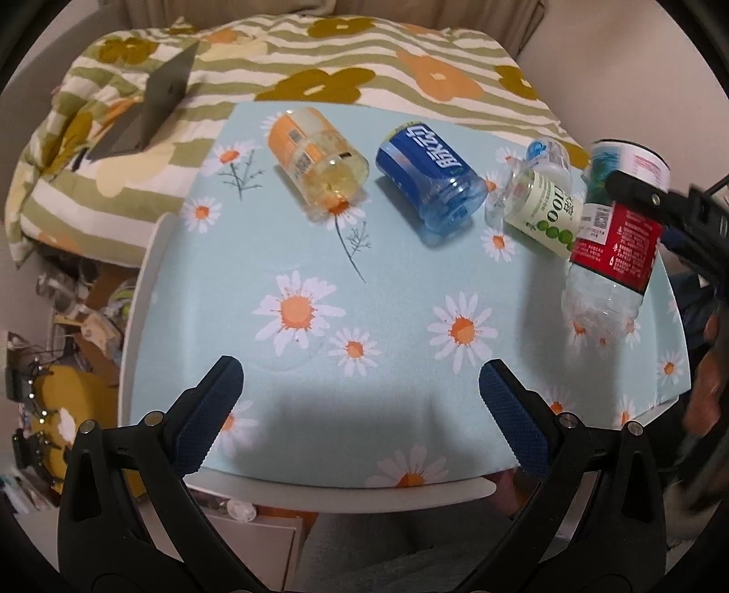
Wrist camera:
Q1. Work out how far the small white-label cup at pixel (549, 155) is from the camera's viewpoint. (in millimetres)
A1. About 250 mm.

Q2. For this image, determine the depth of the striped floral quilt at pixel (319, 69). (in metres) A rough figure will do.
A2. Maybe 0.63 m.

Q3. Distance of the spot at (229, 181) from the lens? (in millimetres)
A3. 244 mm.

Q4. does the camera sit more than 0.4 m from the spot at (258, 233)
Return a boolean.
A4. false

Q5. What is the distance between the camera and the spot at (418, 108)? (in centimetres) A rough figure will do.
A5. Roughly 59 cm from the viewpoint.

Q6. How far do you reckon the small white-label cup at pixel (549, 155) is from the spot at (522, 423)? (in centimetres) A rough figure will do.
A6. Around 31 cm, point to point.

